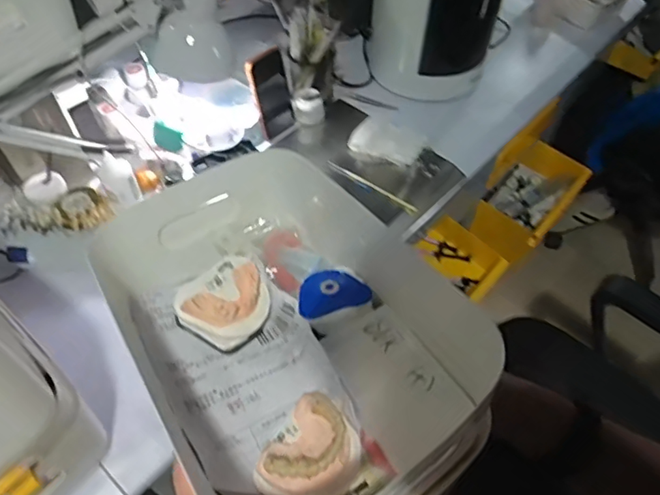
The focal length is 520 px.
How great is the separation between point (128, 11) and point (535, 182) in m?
0.978

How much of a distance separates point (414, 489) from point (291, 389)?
12.7 centimetres

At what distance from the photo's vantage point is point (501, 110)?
1.020 metres

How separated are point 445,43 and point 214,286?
66.9 cm

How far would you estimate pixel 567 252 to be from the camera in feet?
5.486

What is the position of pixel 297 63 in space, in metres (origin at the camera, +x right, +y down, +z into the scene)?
(-0.059, -0.331, 0.927)

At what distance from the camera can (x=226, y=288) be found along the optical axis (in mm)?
454

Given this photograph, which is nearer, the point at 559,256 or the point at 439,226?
the point at 439,226

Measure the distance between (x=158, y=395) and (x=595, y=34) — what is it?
115.6 centimetres

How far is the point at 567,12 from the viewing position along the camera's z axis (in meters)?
1.117

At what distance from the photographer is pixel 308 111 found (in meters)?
0.918

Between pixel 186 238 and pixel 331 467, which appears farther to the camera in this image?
pixel 186 238

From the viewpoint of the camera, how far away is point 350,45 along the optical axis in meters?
1.111

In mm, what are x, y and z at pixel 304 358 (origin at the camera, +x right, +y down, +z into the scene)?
(-22, 95, 443)

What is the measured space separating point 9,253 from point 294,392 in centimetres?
53.8

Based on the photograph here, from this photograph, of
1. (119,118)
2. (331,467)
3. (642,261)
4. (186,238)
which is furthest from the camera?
(642,261)

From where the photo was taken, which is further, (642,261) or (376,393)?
(642,261)

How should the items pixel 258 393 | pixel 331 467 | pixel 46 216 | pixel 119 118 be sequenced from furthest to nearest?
pixel 119 118, pixel 46 216, pixel 258 393, pixel 331 467

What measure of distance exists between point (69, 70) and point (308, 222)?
1.245ft

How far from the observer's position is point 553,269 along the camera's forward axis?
5.473 feet

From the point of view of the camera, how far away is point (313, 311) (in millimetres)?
438

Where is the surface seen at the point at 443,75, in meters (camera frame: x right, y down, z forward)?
(0.208, -0.317, 0.949)

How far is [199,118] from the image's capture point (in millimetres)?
894
